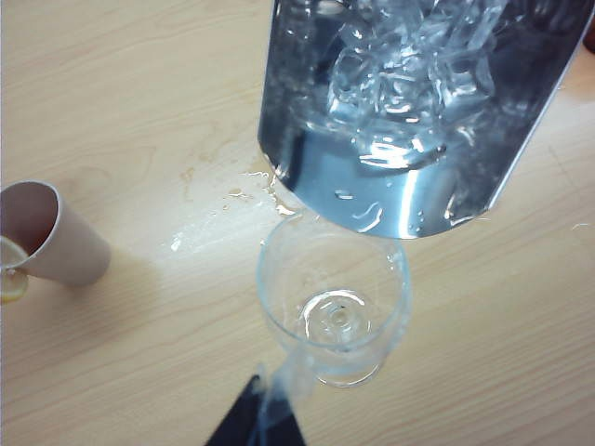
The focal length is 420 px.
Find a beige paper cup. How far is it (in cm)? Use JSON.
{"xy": [67, 253], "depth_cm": 35.0}
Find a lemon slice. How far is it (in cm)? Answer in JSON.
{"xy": [13, 281], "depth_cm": 32.0}
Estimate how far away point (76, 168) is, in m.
0.465
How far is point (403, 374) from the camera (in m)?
0.342
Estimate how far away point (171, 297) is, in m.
0.392
